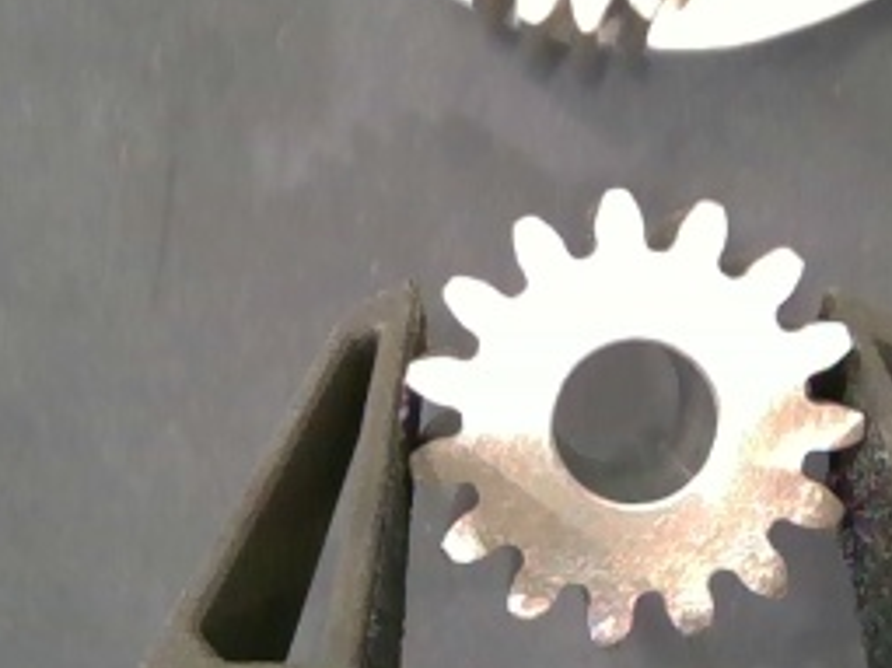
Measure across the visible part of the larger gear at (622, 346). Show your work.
Physical size: about 3.7 cm
Edges: (598, 203), (666, 607)
Size in the image = sqrt((666 - 598)^2 + (607 - 203)^2) = 410 px
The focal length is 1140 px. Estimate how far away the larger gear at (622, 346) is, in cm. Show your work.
Depth = focal length * physical size / size in the image = 1140 * 3.7 / 410 = 10.3 cm
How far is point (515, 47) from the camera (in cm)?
18.8
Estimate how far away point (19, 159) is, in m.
0.188
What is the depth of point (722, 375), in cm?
10.3
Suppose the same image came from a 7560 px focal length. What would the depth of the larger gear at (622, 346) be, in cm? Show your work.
Depth = focal length * physical size / size in the image = 7560 * 3.7 / 410 = 68.2 cm
